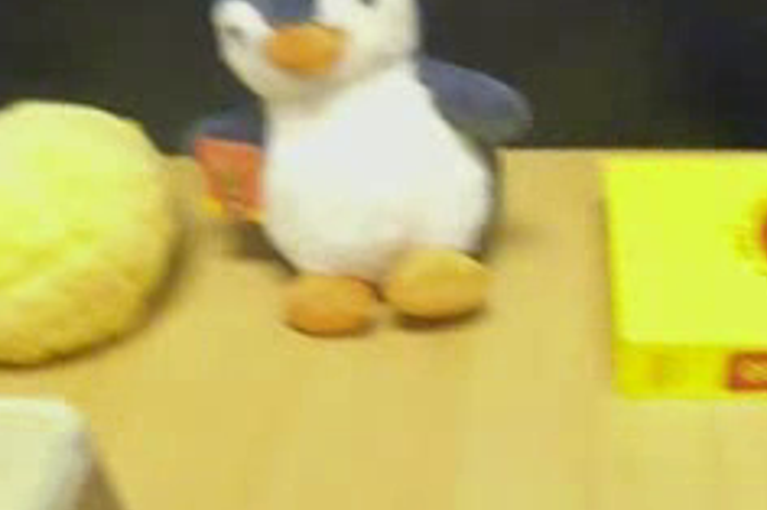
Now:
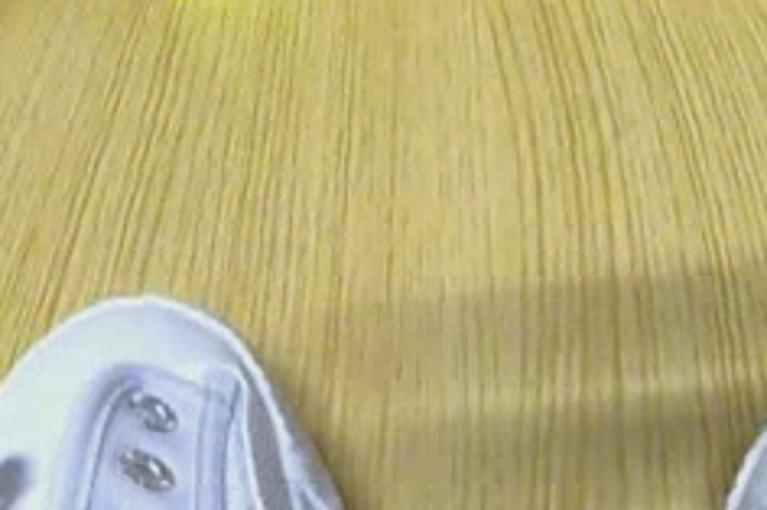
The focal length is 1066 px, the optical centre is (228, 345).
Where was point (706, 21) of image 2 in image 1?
out of view
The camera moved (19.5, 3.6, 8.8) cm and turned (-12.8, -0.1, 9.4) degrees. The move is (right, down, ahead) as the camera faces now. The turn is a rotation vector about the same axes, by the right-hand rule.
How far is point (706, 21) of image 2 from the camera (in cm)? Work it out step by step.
In image 1: out of view, so can't triangulate
Depth by eye: about 28.3 cm
